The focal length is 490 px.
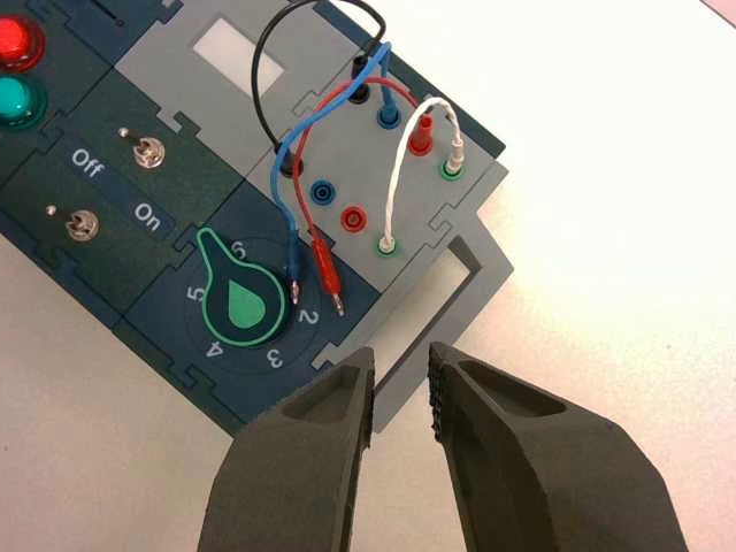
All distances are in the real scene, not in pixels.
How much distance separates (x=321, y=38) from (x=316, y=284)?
0.456ft

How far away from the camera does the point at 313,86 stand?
272 millimetres

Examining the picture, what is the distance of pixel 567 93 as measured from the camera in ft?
1.17

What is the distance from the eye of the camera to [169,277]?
26.4cm

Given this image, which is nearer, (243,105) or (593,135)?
(243,105)

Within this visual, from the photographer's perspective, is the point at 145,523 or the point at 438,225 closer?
the point at 438,225

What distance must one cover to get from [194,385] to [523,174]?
26.0 centimetres

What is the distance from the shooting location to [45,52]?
27.3cm

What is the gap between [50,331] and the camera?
0.34 m

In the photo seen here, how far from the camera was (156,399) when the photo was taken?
34.2cm

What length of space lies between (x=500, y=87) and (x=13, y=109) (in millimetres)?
307

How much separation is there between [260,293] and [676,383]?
29.9 cm

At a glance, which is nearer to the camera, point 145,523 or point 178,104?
point 178,104

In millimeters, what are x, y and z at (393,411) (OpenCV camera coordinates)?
(14, 72, 260)

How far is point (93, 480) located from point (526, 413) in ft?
1.15

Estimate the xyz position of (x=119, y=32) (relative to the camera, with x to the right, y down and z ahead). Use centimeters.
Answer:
(-14.0, -13.7, 27.4)

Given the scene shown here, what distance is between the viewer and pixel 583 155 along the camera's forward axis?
354 mm

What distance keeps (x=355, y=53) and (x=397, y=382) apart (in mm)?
184

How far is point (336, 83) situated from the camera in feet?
0.89

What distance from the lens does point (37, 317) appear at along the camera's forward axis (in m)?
0.34

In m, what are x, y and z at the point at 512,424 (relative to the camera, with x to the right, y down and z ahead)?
(0.025, 0.026, 0.084)
